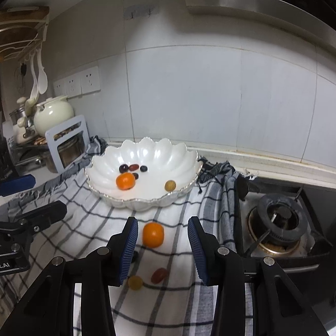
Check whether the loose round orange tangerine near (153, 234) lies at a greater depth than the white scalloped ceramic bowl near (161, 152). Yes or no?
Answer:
no
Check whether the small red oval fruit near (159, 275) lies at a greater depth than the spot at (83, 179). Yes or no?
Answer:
no
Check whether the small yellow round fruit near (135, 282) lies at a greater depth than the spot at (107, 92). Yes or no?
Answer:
no
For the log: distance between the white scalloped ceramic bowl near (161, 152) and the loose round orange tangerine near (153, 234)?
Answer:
From the white scalloped ceramic bowl near (161, 152) to the loose round orange tangerine near (153, 234) it is 29.2 cm.
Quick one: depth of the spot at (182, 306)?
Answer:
The distance between the lens and the spot at (182, 306) is 15.9 cm.
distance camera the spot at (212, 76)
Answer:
The range from the camera to the spot at (212, 76) is 37.4 cm.
